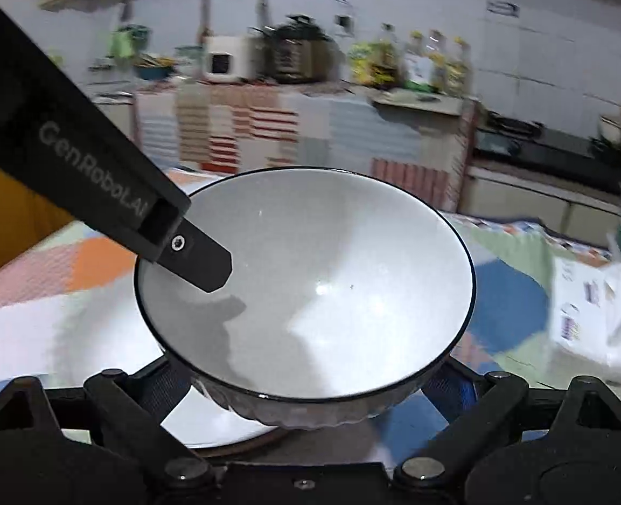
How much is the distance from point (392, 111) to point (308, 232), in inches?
45.9 in
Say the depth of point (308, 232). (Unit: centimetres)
18.2 cm
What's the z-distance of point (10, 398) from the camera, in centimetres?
6.7 cm
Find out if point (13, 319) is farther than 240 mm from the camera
Yep
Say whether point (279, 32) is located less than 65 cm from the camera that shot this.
Nope
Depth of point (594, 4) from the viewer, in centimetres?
107.8 cm
